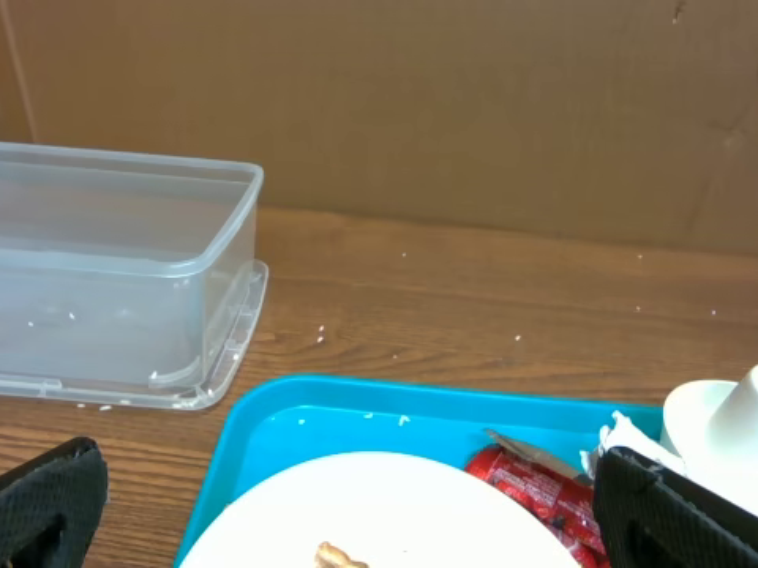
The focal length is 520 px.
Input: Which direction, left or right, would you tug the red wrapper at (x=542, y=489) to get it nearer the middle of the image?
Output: left
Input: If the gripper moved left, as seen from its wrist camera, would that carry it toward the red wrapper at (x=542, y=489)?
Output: no
